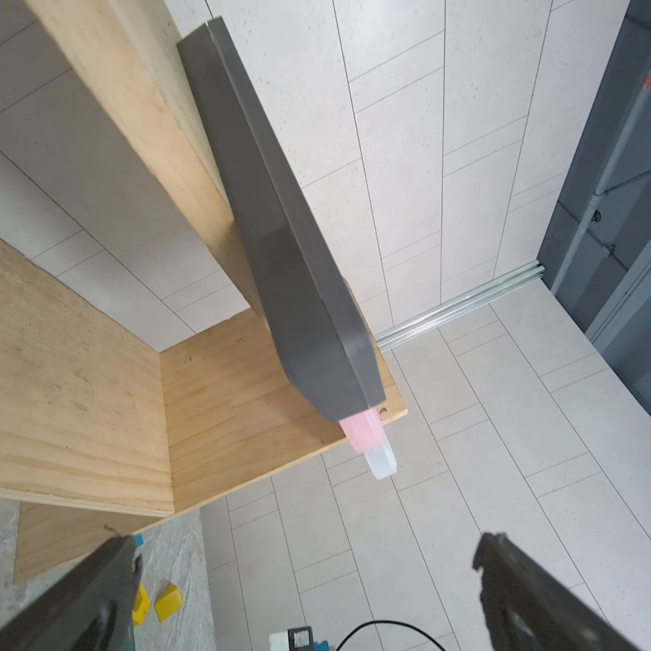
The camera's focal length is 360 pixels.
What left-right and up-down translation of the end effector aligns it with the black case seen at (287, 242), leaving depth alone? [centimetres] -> 0.8 centimeters to the left and 6.1 centimeters up to line up with the black case seen at (287, 242).
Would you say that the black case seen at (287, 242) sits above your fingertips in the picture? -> Yes.
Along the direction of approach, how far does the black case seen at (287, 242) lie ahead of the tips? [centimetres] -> Approx. 6.1 centimeters.
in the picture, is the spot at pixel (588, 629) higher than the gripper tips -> No.
